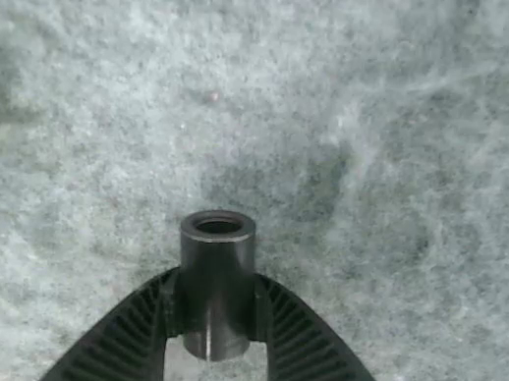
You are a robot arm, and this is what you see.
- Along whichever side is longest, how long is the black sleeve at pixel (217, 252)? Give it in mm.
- Around 40 mm, longest side.
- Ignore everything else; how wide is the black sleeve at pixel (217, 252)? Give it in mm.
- Something like 20 mm.
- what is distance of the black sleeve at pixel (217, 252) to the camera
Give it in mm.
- Approximately 106 mm.
